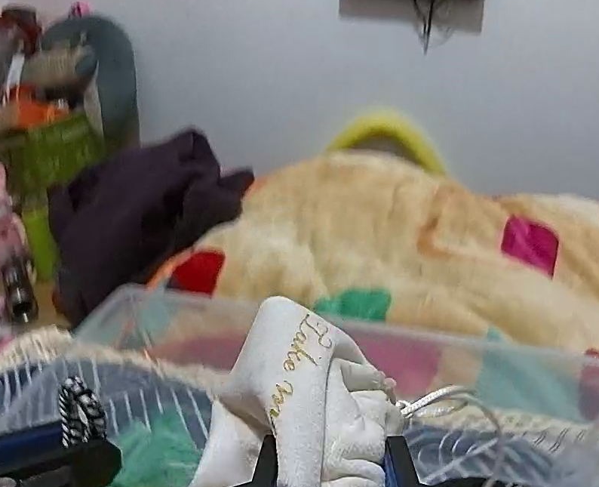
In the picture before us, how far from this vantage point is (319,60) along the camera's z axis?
54.71 inches

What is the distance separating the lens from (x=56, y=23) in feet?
4.958

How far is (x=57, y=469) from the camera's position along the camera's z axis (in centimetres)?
12.2

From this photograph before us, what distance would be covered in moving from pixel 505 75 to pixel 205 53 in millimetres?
955

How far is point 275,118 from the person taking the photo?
1.522m

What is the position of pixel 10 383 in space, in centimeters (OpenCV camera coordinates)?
(-21.9, 9.2, 29.0)

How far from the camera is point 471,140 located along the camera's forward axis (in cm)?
133.8

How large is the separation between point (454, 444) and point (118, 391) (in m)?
0.183

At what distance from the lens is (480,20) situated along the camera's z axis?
3.846 ft

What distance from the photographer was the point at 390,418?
0.387 ft

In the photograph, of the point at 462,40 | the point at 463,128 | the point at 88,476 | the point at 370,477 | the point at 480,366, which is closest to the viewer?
the point at 370,477

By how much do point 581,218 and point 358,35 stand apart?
942 mm

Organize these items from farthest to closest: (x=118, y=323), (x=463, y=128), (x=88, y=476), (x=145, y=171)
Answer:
1. (x=463, y=128)
2. (x=145, y=171)
3. (x=118, y=323)
4. (x=88, y=476)

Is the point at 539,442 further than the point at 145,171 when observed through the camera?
No

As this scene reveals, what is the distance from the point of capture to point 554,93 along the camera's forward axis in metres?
1.180

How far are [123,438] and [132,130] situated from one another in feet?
5.414

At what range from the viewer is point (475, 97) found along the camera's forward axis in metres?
1.278

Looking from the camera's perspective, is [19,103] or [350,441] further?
[19,103]

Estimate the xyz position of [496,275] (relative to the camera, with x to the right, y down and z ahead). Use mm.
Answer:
(237, 32, 529)

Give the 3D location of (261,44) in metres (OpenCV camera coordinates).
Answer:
(-0.128, -0.652, 1.423)

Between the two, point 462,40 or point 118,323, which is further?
point 462,40

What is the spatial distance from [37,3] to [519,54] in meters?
1.821

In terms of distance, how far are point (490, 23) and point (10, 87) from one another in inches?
61.93
